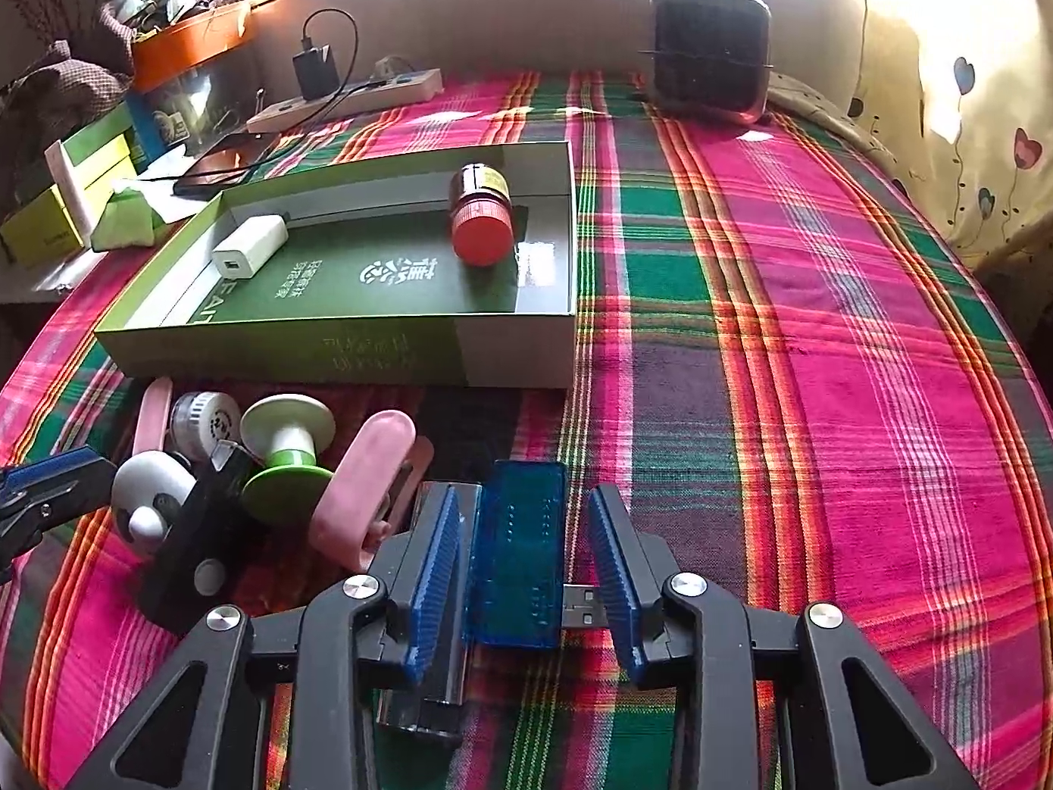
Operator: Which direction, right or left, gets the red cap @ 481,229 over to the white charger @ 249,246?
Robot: Left
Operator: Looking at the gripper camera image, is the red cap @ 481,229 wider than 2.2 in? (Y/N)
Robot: N
